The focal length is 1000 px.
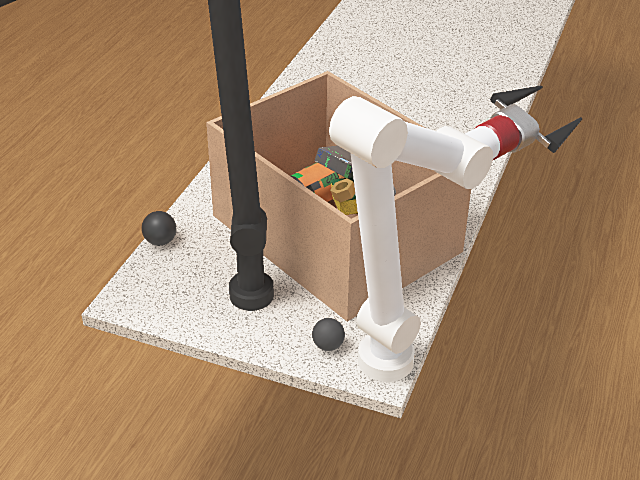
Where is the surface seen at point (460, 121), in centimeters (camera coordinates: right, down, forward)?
(32.0, -27.0, 228.6)

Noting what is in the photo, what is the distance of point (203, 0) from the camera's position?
415.2cm

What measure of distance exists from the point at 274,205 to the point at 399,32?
3.262 ft

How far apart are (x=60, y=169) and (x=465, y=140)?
199.5cm

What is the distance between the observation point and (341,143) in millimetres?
1342

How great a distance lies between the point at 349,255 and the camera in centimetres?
167.5

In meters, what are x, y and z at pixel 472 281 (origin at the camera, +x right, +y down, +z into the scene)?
(0.426, 0.116, 2.802)

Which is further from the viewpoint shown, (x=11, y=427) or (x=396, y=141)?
(x=11, y=427)

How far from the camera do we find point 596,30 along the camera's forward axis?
3.981m

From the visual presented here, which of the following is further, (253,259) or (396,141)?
(253,259)

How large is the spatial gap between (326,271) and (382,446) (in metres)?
0.742

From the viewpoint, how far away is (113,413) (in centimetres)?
241.5

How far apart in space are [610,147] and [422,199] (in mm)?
1794

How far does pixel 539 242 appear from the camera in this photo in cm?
294.0

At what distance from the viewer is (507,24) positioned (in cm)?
266.1

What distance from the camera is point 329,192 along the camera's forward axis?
6.527 feet

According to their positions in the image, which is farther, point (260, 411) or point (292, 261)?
point (260, 411)

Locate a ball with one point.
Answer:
(328,334)
